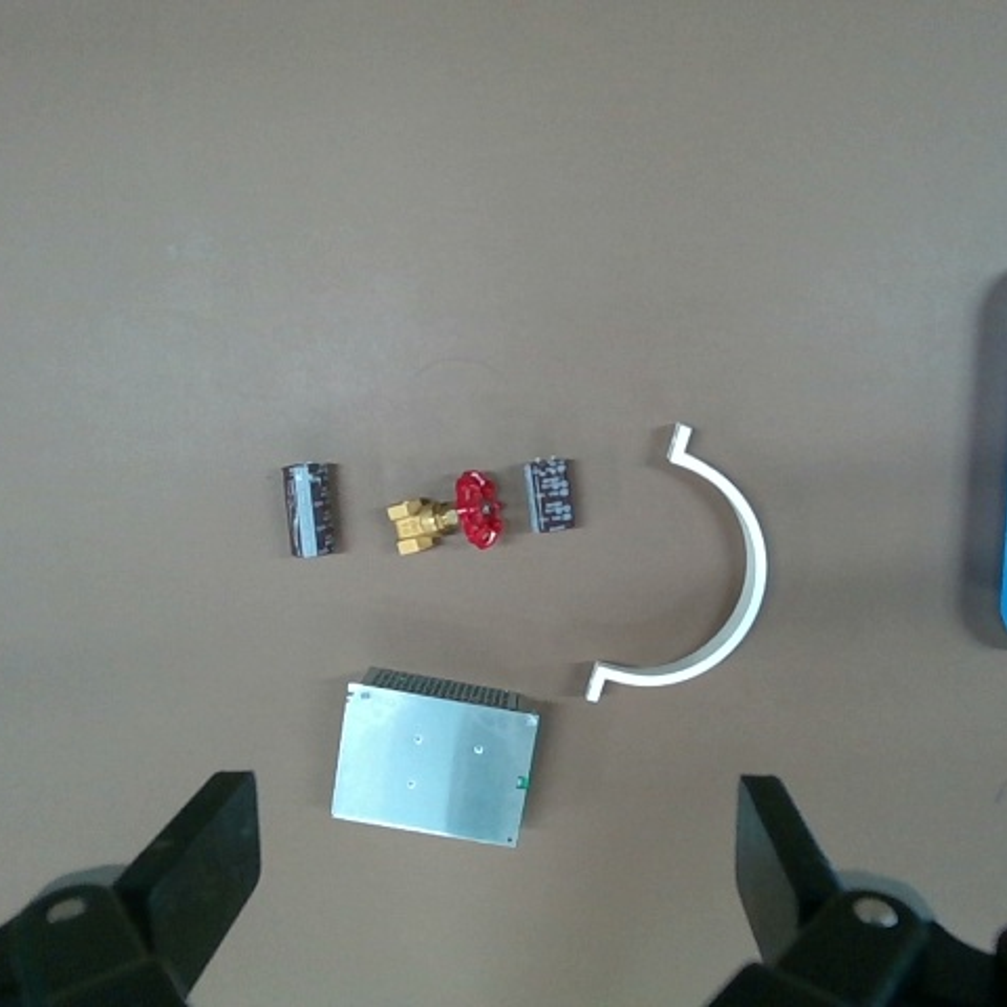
Operator: The metal box at <437, 750> — depth? Roughly is fine. Tell me briefly.
Robot: I'd estimate 547 mm.
Operator: The white curved bracket at <735, 630> — depth? Roughly is fine. Tell me briefly.
Robot: I'd estimate 551 mm.
Operator: The red valve at <479, 502> — depth? Roughly is fine. Tell me briefly.
Robot: I'd estimate 525 mm.
Operator: Would a 97 mm slot accommodate the metal box at <437, 750> widthwise? (Y/N)
Robot: N.
